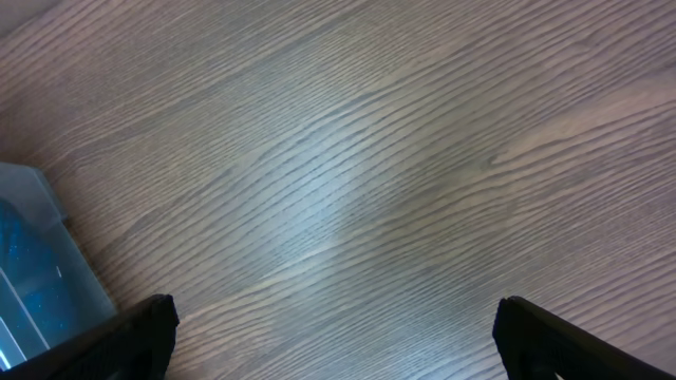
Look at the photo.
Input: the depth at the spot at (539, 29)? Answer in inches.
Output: 13.6
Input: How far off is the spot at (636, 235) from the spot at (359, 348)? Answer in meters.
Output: 0.304
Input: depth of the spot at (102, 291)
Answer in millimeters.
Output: 366
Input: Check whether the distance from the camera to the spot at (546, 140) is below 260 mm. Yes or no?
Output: no
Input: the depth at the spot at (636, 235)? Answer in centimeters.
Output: 34.2
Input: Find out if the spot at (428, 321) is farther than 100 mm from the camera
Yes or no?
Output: yes
